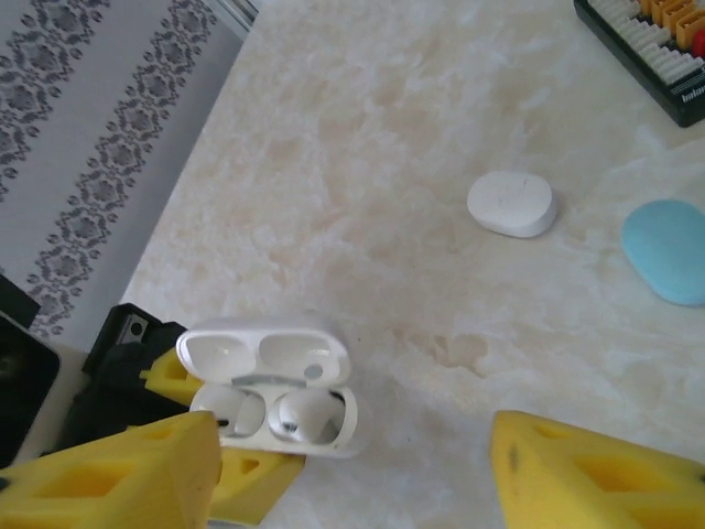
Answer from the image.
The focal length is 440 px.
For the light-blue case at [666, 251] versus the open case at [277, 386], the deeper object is the light-blue case.
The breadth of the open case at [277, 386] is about 5 cm.
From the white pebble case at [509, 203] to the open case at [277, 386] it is 22 cm.
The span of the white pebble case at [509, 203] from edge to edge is 6 cm.
